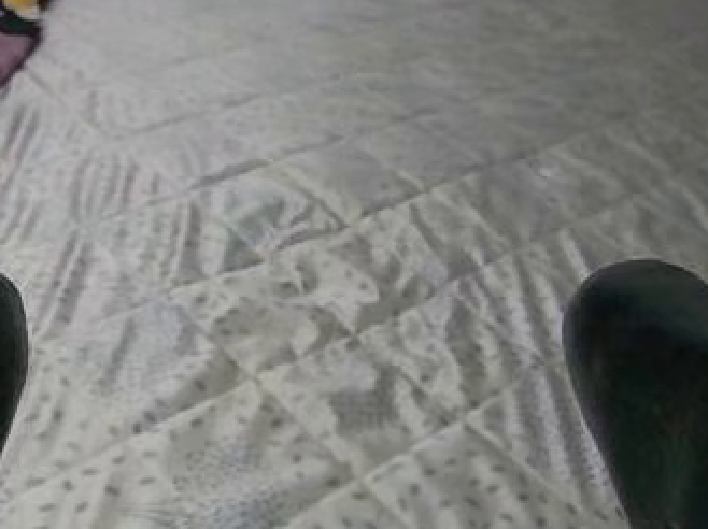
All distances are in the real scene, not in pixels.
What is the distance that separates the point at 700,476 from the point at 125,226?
593 mm

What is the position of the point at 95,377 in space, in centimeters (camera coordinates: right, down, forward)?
(-15.8, 6.9, 51.7)

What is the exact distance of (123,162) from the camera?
2.295 feet

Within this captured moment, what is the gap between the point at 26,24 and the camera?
81.5 cm

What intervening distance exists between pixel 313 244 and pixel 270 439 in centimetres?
20.0

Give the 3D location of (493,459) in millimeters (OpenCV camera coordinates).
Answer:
(83, 119, 546)

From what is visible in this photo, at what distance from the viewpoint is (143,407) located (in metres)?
0.51

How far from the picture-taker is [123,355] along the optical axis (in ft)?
1.76

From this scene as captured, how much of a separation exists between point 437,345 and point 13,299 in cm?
53.3

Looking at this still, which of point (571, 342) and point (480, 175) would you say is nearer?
point (571, 342)

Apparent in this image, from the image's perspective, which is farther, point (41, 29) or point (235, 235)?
point (41, 29)

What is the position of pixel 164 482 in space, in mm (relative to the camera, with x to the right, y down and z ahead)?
(-105, 121, 472)

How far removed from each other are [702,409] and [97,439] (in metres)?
0.45

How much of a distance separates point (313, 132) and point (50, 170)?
0.25 meters

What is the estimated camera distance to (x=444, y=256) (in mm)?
702

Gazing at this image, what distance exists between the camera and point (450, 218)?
746mm

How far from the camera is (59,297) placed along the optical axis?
562mm

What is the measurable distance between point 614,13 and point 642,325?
4.064 ft

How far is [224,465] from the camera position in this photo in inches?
19.36

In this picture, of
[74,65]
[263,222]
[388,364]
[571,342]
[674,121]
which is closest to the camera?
[571,342]

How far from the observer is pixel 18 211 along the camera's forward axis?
62.0cm

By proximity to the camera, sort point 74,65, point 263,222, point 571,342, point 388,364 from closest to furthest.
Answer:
1. point 571,342
2. point 388,364
3. point 263,222
4. point 74,65

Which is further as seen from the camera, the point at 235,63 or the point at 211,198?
the point at 235,63
